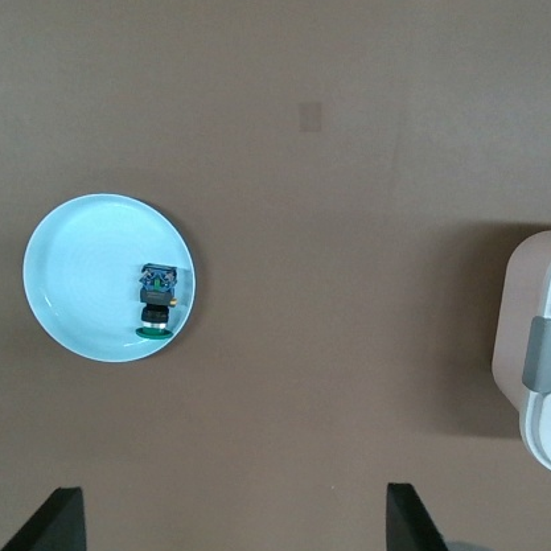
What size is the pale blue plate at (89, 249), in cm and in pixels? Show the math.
Real size ≈ 18.5 cm
Edge pixels: (24, 278), (194, 278)
Size in pixels = 194 − 24 = 170 px
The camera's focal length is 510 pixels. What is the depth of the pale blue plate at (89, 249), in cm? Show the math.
Depth = focal length × real size / size in pixels = 510 × 18.5 / 170 = 55.5 cm
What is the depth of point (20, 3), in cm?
50.7
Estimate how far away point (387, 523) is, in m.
0.15
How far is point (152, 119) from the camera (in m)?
0.53
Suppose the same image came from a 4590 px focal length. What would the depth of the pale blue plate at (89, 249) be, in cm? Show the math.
Depth = focal length × real size / size in pixels = 4590 × 18.5 / 170 = 499.5 cm
